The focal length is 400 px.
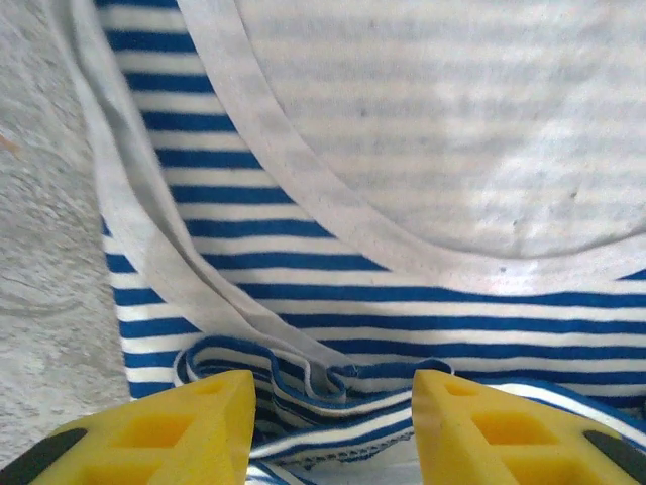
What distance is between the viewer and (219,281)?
0.11 metres

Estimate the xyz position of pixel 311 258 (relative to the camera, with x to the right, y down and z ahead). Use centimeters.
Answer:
(-0.5, 0.4, 11.3)

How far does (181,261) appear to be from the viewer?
11.0 cm

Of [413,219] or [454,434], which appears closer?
[454,434]

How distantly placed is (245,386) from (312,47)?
0.08m

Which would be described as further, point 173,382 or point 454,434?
point 173,382

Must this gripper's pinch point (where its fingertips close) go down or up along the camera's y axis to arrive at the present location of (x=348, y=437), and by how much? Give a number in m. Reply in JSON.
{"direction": "down", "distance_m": 0.022}

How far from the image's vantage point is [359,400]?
11.6 cm

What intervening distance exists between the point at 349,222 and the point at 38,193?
0.271 feet

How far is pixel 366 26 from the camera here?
0.10m

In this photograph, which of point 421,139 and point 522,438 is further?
point 421,139

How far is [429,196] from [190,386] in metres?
0.08

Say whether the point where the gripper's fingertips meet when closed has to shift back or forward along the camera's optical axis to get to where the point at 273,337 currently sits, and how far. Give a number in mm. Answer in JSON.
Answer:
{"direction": "forward", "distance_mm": 25}

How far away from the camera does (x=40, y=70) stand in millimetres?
94

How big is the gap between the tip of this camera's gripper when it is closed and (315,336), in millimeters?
29

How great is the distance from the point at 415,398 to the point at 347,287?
0.124 ft

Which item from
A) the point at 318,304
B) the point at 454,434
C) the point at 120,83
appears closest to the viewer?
the point at 454,434

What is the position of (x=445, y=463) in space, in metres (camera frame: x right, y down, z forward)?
(0.021, 0.039, 0.069)

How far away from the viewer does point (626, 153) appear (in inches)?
4.41

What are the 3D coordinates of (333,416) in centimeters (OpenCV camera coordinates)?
(0.2, 5.1, 11.5)

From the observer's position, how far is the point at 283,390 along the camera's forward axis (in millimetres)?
113

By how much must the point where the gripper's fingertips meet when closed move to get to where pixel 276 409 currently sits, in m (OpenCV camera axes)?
(-0.017, 0.015, 0.025)

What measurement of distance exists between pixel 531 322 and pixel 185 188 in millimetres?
112

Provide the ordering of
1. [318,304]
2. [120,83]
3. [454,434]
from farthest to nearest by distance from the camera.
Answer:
[318,304] > [120,83] > [454,434]

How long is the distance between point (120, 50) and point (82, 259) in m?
0.06

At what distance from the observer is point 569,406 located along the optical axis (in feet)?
0.41

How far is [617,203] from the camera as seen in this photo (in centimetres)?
11.6
